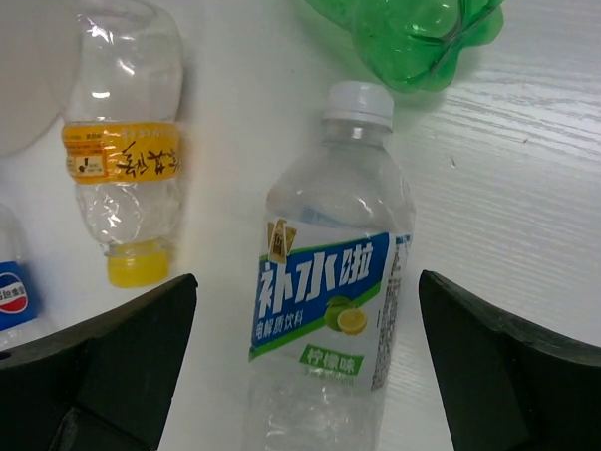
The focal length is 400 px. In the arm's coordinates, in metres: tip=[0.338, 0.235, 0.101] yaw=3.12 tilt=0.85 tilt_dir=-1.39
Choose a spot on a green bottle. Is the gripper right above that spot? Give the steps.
Green bottle: at (411, 33)
Going straight down, the gripper lands at: (312, 278)
Offset right in the picture ≈ 0.039 m
Offset up in the picture ≈ 0.094 m
Picture right, in the arm's axes = (cos(yaw), sin(yaw)) = (cos(3.12), sin(3.12)) = (-1.000, 0.022)
Picture up, in the arm's axes = (-sin(yaw), cos(yaw)) = (-0.022, -1.000)
Move = offset right × picture right + offset up × picture up = 0.039 × (-1.000, 0.022) + 0.094 × (-0.022, -1.000) = (-0.041, -0.093) m
Goal = tip + move = (0.338, 0.235) + (-0.041, -0.093) = (0.297, 0.142) m
Length of the move = √((-0.041)² + (-0.093)²) = 0.102 m
Lined up (within 0.02 m)? 0.102 ≥ 0.02, so no
